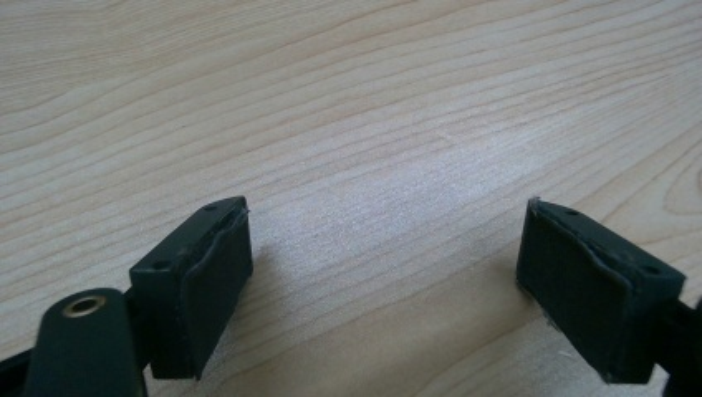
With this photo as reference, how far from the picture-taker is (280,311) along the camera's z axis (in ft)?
0.325

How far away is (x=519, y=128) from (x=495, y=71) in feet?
0.094

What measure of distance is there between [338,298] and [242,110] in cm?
7.7

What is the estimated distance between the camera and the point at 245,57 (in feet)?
0.475

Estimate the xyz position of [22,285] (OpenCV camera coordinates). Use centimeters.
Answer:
(-9.3, 2.5, 10.1)

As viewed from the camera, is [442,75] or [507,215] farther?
[442,75]

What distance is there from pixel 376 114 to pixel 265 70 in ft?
0.160

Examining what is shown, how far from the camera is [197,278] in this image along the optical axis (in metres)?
0.066

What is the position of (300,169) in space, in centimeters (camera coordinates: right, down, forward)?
(-1.6, -0.9, 12.0)

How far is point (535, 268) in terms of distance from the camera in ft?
0.274

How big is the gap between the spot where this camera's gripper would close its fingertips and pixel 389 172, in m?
0.017

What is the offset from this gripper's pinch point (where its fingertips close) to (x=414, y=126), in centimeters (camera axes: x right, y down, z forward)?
(1.3, -3.2, 1.7)

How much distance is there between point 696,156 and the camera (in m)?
0.124

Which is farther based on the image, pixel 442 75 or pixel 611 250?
pixel 442 75

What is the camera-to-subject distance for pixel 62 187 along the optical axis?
116 mm

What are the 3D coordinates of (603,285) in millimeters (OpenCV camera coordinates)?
(46, 16, 64)

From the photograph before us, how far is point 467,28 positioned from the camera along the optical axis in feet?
0.507

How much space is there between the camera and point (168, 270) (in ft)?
0.198

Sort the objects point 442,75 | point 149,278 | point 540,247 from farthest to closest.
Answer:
1. point 442,75
2. point 540,247
3. point 149,278

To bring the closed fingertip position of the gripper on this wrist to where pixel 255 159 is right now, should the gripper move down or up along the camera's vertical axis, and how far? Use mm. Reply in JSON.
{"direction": "up", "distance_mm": 20}

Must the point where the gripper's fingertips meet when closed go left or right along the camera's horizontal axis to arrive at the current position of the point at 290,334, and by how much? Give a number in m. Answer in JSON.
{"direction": "left", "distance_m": 0.027}

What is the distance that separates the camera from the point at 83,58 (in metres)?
0.144

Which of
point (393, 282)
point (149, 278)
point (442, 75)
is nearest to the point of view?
point (149, 278)

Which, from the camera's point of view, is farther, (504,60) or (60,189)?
(504,60)

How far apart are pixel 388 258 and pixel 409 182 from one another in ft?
0.089

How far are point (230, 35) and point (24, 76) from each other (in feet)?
0.263

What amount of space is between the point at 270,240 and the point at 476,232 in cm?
6.3
